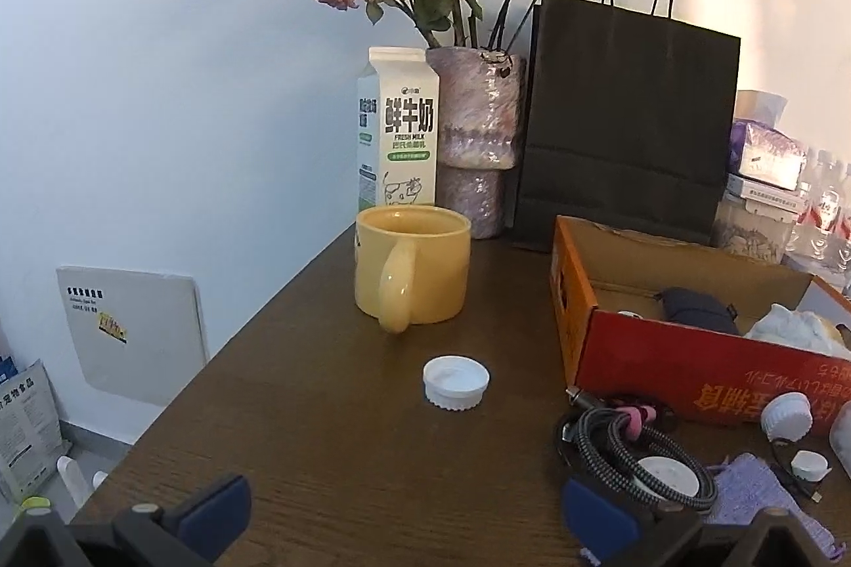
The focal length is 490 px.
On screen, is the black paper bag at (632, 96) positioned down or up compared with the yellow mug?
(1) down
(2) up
(2)
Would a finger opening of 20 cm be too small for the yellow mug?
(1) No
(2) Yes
(1)
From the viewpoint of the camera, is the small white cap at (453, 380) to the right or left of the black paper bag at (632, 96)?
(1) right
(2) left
(2)
